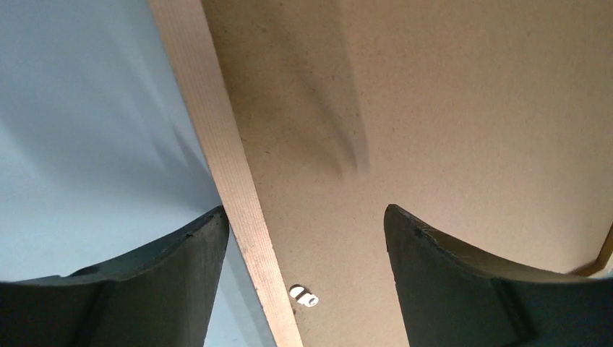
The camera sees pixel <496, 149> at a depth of 7.5 in.
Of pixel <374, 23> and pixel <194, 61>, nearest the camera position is pixel <194, 61>.
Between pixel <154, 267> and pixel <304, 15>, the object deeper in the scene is pixel <304, 15>.
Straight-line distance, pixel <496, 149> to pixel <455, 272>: 5.6 in.
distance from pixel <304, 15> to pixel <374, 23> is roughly 1.2 in
